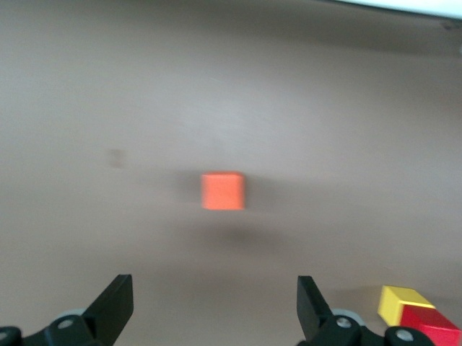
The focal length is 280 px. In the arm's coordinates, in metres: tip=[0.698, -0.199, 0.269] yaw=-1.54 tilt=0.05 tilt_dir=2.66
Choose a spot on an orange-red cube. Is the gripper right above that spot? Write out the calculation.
Orange-red cube: pixel (221, 187)
Spot straight below the gripper: (230, 199)
Gap right in the image ≈ -0.010 m
Gap up in the image ≈ 0.017 m
Image right, in the arm's axes = (cos(yaw), sin(yaw)) = (cos(-1.54), sin(-1.54)) = (0.031, -1.000)
Image up, in the arm's axes = (-sin(yaw), cos(yaw)) = (1.000, 0.031)
Move = gap right · image right + gap up · image up = -0.010 · (0.031, -1.000) + 0.017 · (1.000, 0.031) = (0.017, 0.011) m
New position = tip + move = (0.698, -0.199) + (0.017, 0.011) = (0.715, -0.188) m
Distance to move = √(0.017² + 0.011²) = 0.02025 m
Lined up (within 0.02 m)? 0.02025 ≥ 0.02, so no
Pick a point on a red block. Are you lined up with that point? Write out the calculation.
Red block: pixel (426, 320)
Spot straight below the gripper: (230, 199)
Gap right in the image ≈ 0.259 m
Gap up in the image ≈ -0.161 m
Image right, in the arm's axes = (cos(yaw), sin(yaw)) = (cos(-1.54), sin(-1.54)) = (0.031, -1.000)
Image up, in the arm's axes = (-sin(yaw), cos(yaw)) = (1.000, 0.031)
Move = gap right · image right + gap up · image up = 0.259 · (0.031, -1.000) + (-0.161) · (1.000, 0.031) = (-0.153, -0.264) m
New position = tip + move = (0.698, -0.199) + (-0.153, -0.264) = (0.545, -0.463) m
Distance to move = √((-0.153)² + (-0.264)²) = 0.305 m
Lined up (within 0.02 m)? 0.305 ≥ 0.02, so no
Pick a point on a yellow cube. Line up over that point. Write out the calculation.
Yellow cube: pixel (395, 297)
Spot straight below the gripper: (230, 199)
Gap right in the image ≈ 0.244 m
Gap up in the image ≈ -0.157 m
Image right, in the arm's axes = (cos(yaw), sin(yaw)) = (cos(-1.54), sin(-1.54)) = (0.031, -1.000)
Image up, in the arm's axes = (-sin(yaw), cos(yaw)) = (1.000, 0.031)
Move = gap right · image right + gap up · image up = 0.244 · (0.031, -1.000) + (-0.157) · (1.000, 0.031) = (-0.149, -0.249) m
New position = tip + move = (0.698, -0.199) + (-0.149, -0.249) = (0.549, -0.448) m
Distance to move = √((-0.149)² + (-0.249)²) = 0.290 m
Lined up before the move (within 0.02 m)? 0.290 ≥ 0.02, so no
